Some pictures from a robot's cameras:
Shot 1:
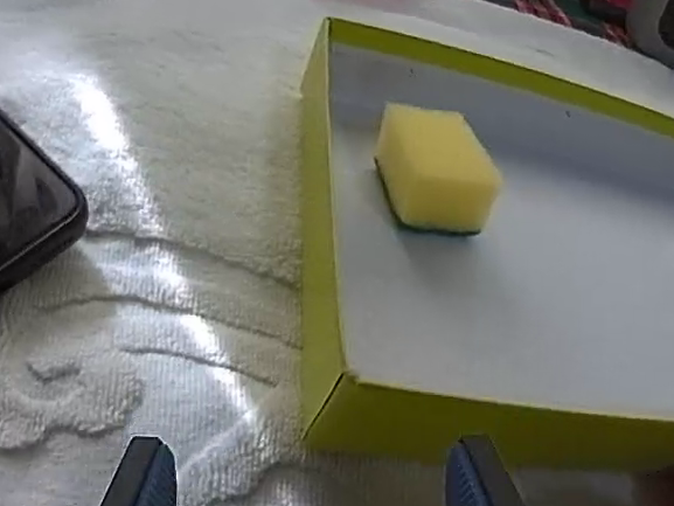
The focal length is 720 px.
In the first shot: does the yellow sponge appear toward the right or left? Right.
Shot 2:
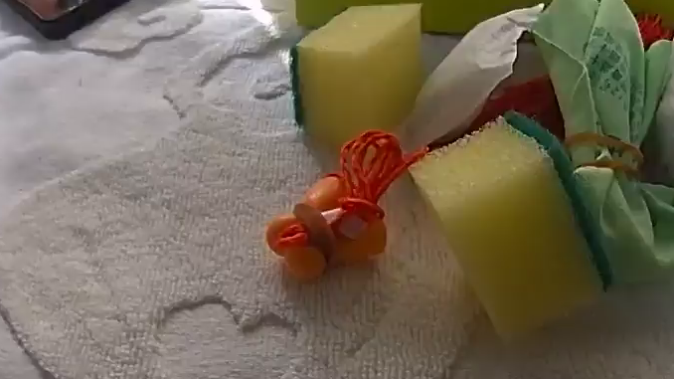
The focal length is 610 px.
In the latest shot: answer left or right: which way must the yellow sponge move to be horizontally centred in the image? Left.
